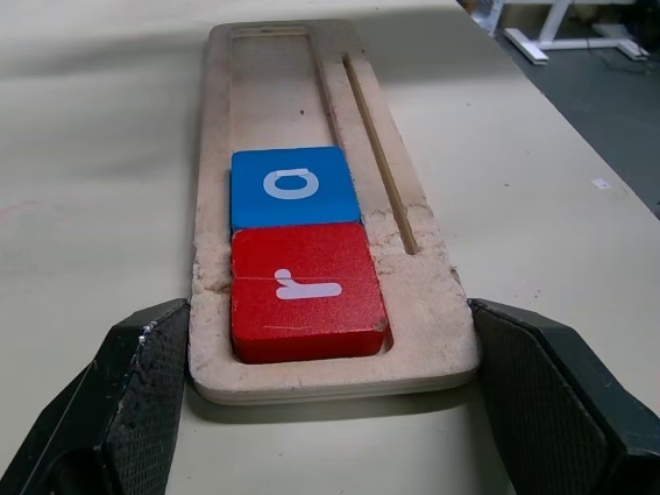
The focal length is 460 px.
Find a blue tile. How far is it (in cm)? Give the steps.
Location: (302, 185)
Opposite edges: (232, 191), (352, 182)
Size in pixels = √((352 - 232)² + (191 - 182)²) = 120 px
Real size ≈ 3.1 cm
Depth = focal length · real size / size in pixels = 460 · 3.1 / 120 = 11.9 cm
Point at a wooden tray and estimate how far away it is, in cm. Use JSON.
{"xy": [289, 84], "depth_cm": 16.2}
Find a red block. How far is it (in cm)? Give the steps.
Location: (306, 302)
Opposite edges: (232, 297), (378, 288)
Size in pixels = √((378 - 232)² + (297 - 288)²) = 146 px
Real size ≈ 3.1 cm
Depth = focal length · real size / size in pixels = 460 · 3.1 / 146 = 9.8 cm
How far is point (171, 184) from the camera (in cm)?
13.1
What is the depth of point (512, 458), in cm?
8.0
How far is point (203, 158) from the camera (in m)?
0.132
